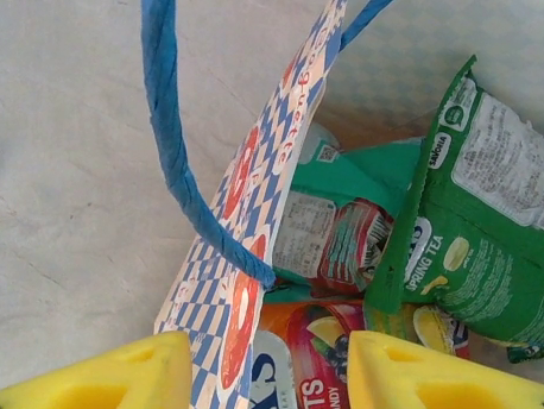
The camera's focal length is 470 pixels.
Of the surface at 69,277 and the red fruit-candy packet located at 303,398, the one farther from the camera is the surface at 69,277.
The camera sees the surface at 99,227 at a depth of 357 mm.
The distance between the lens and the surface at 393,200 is 263 mm.
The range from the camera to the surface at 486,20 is 214 mm.
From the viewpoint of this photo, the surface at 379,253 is 263 mm away.
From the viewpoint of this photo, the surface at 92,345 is 337 mm away.
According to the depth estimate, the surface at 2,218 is 336 mm from the camera.
